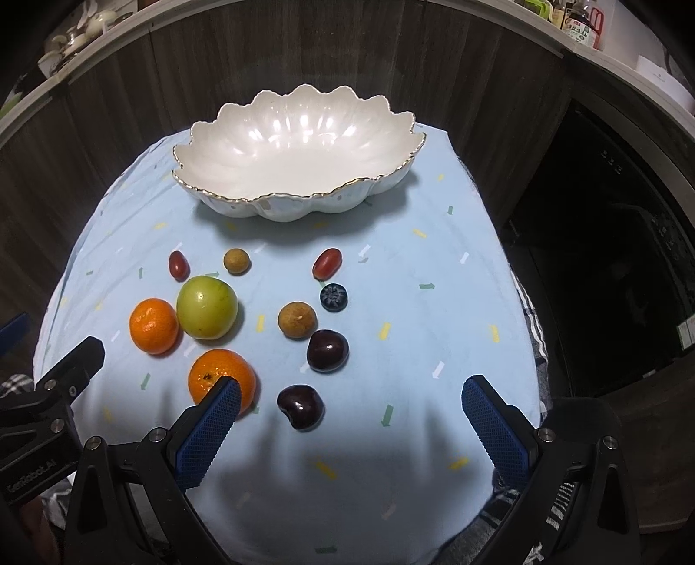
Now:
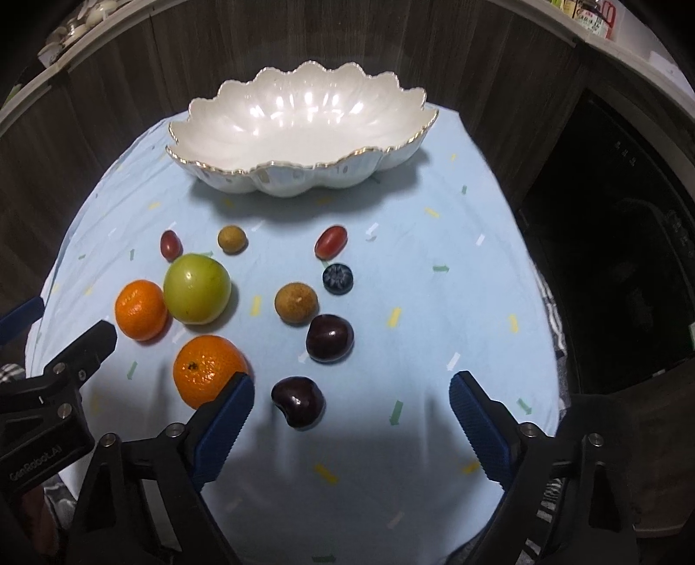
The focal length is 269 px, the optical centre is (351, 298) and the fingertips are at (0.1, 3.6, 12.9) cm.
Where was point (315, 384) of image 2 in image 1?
[315, 391]
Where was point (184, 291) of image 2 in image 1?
[197, 310]
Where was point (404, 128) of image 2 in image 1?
[394, 150]
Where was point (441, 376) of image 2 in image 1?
[428, 383]
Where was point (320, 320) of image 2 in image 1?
[318, 335]
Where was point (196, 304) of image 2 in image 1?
[208, 322]
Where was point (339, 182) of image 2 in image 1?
[334, 208]
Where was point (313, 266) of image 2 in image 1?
[312, 287]
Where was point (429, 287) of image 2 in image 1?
[416, 303]
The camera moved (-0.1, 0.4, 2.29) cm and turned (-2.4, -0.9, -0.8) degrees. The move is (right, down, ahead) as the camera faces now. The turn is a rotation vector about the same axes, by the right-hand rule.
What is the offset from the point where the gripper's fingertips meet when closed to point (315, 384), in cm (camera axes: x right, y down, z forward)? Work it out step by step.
Match in image 1: (315, 391)
Lens distortion: small
Without the rotation = (315, 391) rotated by (2.4, 0.9, 0.8) degrees = (319, 378)
Parallax in y = 378 − 384 = -6 px, too small to triangulate
Estimated depth ≈ 14.8 cm
Right of the camera ≈ -2.0 cm
Down from the camera ≈ 4.9 cm
Offset = (right, down, depth) − fingertips = (-2.0, 4.9, 14.8) − (0.1, 3.6, 12.9) = (-2.1, 1.3, 1.9) cm
Between the fingers? maybe
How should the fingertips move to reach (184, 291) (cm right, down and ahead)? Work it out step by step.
Match in image 1: (197, 310)
Lens distortion: too large to triangulate
Estimated depth ≈ 14.3 cm
Right of the camera ≈ -10.3 cm
Down from the camera ≈ -0.5 cm
Offset = (right, down, depth) − fingertips = (-10.3, -0.5, 14.3) − (0.1, 3.6, 12.9) = (-10.4, -4.1, 1.4) cm
Between the fingers? no
